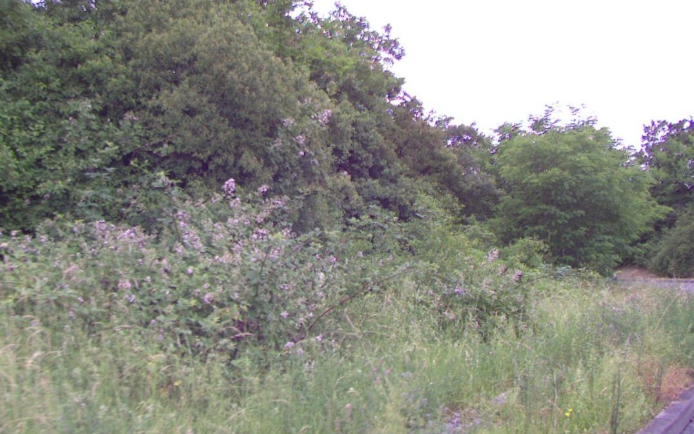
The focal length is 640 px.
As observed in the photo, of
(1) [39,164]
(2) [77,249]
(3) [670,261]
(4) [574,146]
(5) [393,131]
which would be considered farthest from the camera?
(3) [670,261]

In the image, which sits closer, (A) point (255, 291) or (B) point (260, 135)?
(A) point (255, 291)

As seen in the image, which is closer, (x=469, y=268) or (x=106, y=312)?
(x=106, y=312)

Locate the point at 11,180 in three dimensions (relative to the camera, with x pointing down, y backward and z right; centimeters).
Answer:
(-48, -789, -440)

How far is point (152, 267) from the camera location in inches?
229

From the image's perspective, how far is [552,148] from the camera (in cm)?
1773

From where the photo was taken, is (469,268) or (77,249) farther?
(469,268)

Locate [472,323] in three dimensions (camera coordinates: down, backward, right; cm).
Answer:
(128, -831, 153)

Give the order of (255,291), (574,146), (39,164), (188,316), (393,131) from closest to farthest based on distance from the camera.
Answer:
(188,316), (255,291), (39,164), (574,146), (393,131)

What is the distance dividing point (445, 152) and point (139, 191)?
12.6 metres

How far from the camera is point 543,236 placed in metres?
18.7

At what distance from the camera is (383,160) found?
1798 centimetres

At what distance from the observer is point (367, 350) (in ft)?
22.2

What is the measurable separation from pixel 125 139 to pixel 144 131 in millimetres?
358

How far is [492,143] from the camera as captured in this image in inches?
965

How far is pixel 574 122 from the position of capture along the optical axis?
19491 mm

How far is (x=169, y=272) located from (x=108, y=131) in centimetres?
352

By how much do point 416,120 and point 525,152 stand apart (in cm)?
358

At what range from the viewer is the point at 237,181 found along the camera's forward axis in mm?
9113

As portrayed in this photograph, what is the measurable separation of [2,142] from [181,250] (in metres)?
3.76

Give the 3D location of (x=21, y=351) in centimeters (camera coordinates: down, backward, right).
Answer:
(104, -479, -262)

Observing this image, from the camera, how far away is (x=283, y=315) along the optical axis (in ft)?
19.7

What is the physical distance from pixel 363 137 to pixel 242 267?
1154cm
